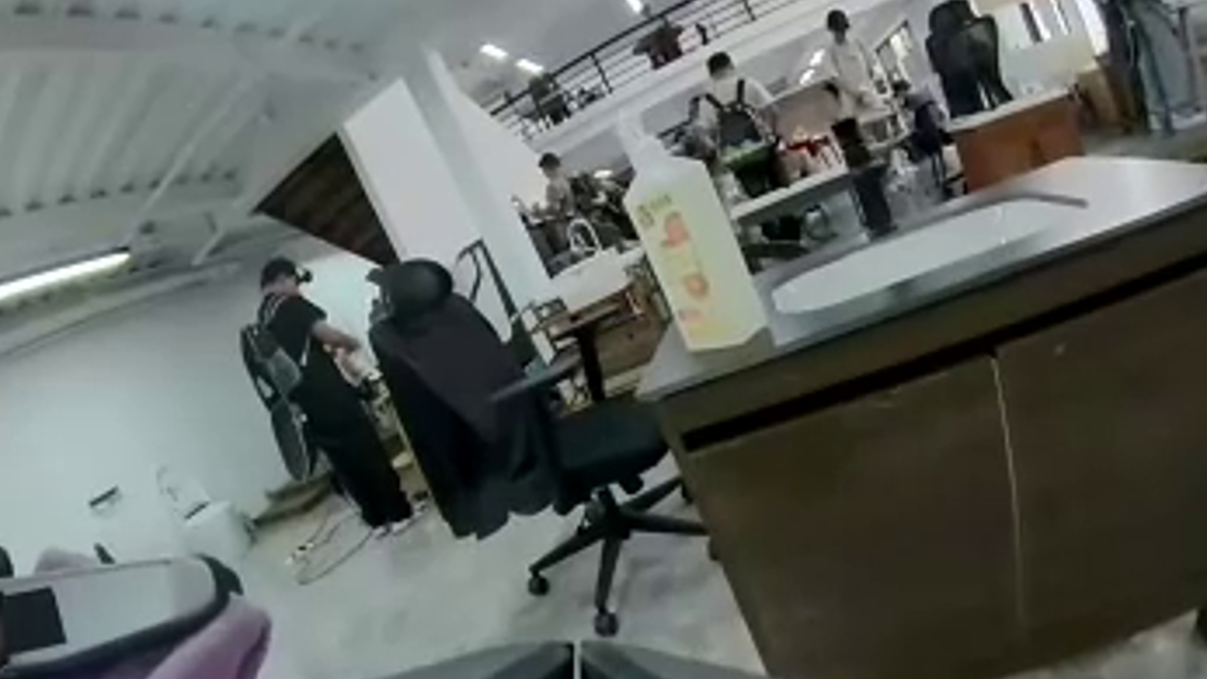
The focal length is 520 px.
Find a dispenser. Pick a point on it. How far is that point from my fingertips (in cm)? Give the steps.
Where the fingertips would meet: at (542, 636), depth: about 10.7 cm
Dispenser: at (700, 266), depth: about 60.2 cm
Forward = object depth - fingertip depth = 60.2 - 10.7 = 49.5 cm
Right of the fingertips: about 15.5 cm
Down from the fingertips: about -19.8 cm
Straight-line distance = sqrt(forward^2 + right^2 + down^2) = sqrt(49.5^2 + 15.5^2 + (-19.8)^2) = 55.5 cm
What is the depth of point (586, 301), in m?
2.82
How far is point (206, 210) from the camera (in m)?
3.93
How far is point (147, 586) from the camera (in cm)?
14.6
